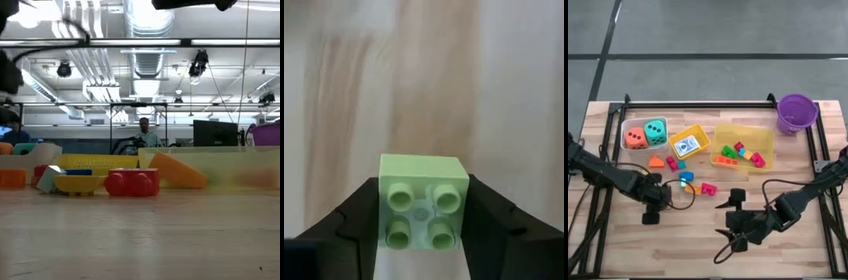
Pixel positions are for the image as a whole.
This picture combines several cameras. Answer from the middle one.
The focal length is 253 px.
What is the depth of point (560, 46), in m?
0.129
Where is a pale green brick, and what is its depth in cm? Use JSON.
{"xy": [421, 203], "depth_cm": 8.9}
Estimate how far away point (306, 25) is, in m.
0.123
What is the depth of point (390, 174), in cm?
8.8
